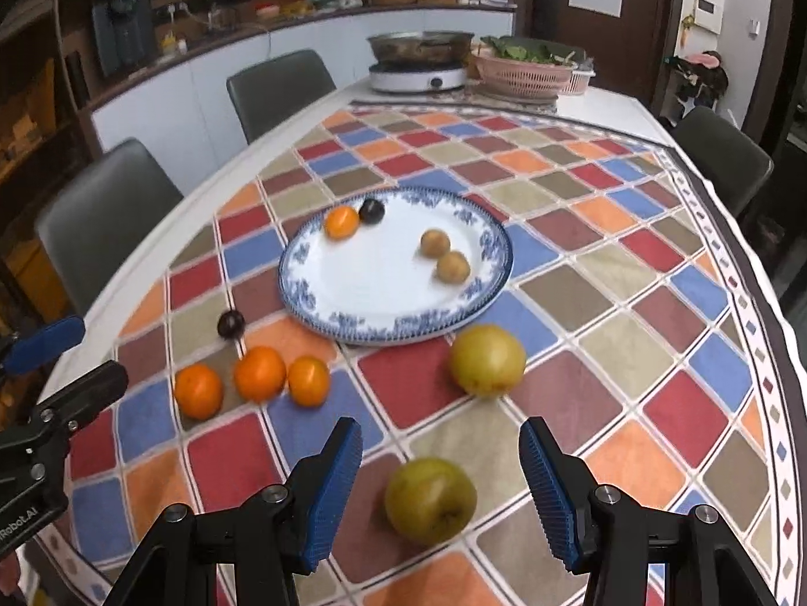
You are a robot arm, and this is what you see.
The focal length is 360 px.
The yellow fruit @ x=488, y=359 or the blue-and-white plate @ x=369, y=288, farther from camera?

The blue-and-white plate

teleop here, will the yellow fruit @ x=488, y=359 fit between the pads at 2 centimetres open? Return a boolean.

False

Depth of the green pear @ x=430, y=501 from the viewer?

16.0 centimetres

